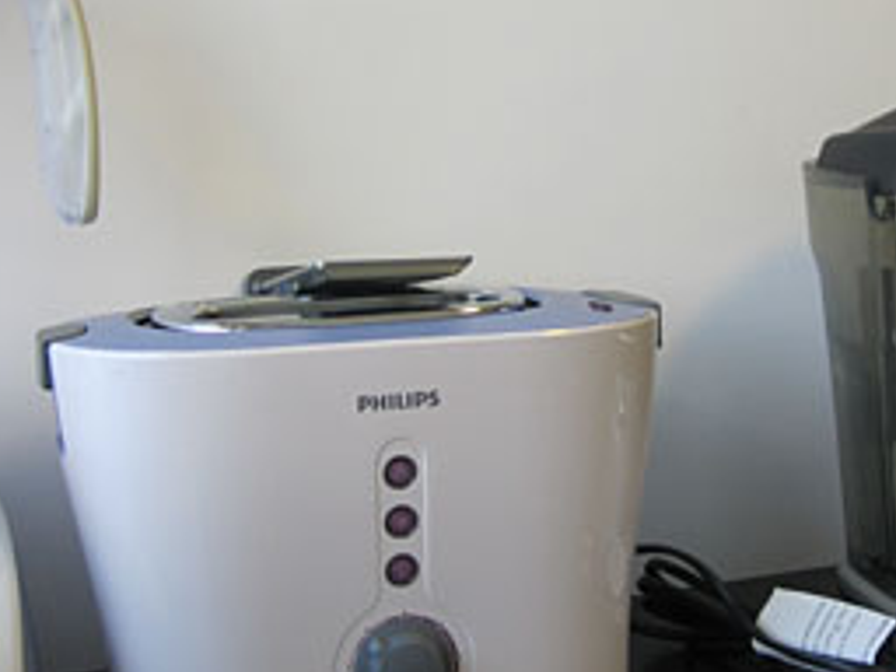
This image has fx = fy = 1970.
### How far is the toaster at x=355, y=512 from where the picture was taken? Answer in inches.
29.5 in

